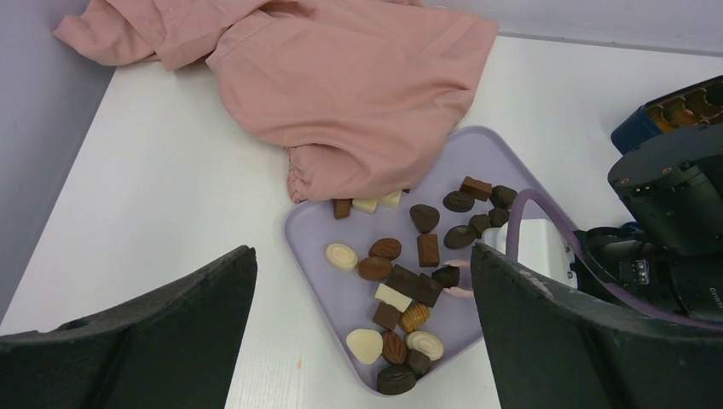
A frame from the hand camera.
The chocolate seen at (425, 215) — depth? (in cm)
Around 40.8 cm
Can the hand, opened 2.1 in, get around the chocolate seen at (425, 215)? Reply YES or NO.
YES
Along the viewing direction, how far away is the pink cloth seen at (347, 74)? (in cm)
Around 45.7 cm
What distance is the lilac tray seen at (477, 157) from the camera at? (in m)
Around 0.477 m
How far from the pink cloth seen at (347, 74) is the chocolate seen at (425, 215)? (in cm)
Around 20.1 cm
